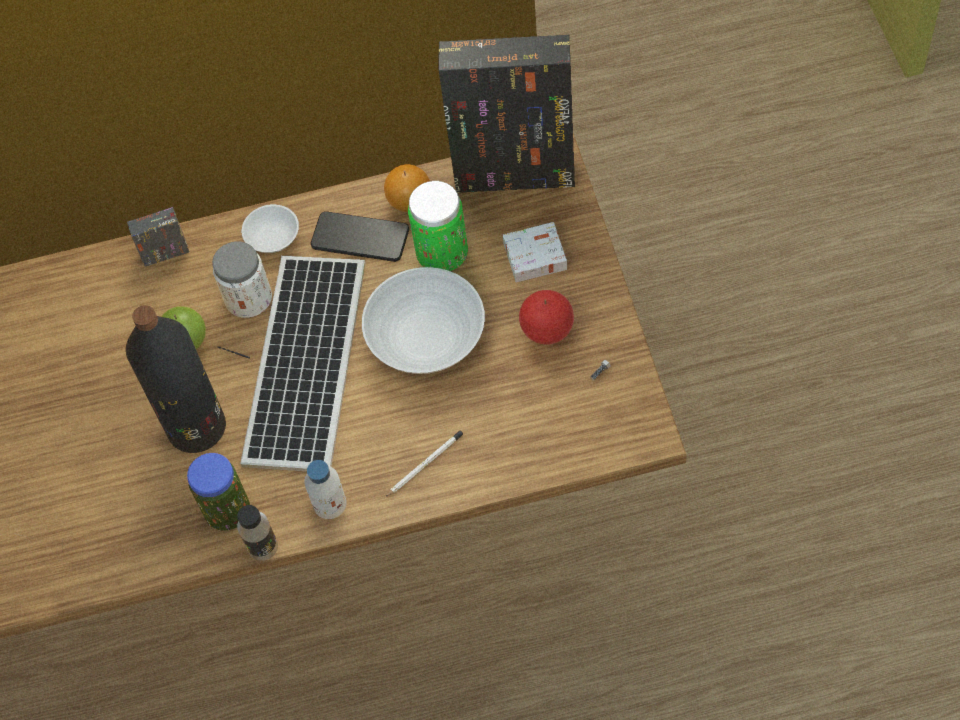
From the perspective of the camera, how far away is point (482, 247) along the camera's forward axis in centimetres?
252.2

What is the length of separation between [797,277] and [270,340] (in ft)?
4.45

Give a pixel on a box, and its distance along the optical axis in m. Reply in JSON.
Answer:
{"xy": [508, 112], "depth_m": 2.404}

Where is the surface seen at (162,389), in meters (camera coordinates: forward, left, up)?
(2.214, 0.428, -0.040)

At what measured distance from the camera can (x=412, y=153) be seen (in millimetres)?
3015

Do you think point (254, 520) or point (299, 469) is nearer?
point (254, 520)

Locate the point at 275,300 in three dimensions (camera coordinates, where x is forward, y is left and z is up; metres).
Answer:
(2.483, 0.309, 0.090)

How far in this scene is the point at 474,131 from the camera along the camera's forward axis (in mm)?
2442

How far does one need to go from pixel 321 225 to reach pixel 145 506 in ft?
1.72

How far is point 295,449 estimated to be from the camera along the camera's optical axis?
7.721 ft

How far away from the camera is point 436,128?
2.97m

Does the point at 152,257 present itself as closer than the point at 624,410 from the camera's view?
No

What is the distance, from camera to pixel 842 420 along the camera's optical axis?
3.21 meters

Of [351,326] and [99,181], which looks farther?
[99,181]

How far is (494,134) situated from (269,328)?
44.4 cm

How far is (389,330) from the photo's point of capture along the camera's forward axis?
2.45 m

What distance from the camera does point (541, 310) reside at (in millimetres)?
2372

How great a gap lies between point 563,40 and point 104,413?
0.86m
